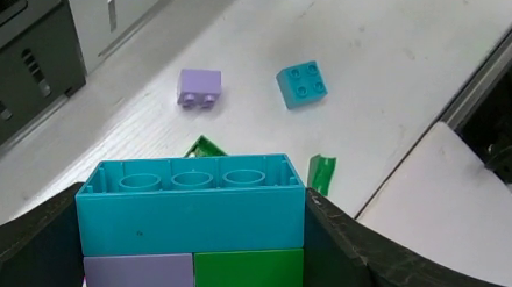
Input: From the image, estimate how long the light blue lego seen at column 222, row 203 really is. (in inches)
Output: Around 2.5 inches.
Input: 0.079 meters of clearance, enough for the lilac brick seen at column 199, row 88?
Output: Yes.
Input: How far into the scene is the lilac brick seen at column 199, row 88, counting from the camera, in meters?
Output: Around 0.356 meters.
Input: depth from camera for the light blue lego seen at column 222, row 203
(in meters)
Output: Around 0.125 meters.
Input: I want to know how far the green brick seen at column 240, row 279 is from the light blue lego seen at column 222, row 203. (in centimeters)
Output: Around 2.5 centimeters.
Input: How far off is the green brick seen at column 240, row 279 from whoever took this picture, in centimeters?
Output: Around 13.3 centimeters.
